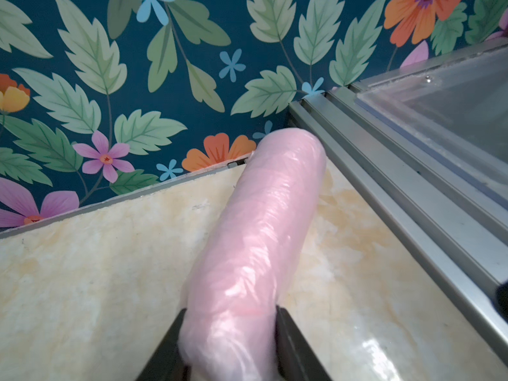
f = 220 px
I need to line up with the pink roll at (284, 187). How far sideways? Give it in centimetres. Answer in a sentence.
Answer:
The horizontal offset in the image from the tool tip to the pink roll at (284, 187) is 2.7 centimetres to the right.
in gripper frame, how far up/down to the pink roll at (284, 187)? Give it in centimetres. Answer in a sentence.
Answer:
In the gripper's own frame, the vertical correction needed to align with the pink roll at (284, 187) is 3.7 centimetres up.
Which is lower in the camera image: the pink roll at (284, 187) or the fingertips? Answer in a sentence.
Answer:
The fingertips are lower in the camera image.
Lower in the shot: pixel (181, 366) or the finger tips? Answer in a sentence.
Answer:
Pixel (181, 366) is lower in the shot.
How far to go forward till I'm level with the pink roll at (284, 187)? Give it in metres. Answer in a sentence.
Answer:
The gripper's remaining advance to be level with the pink roll at (284, 187) is 0.050 metres.
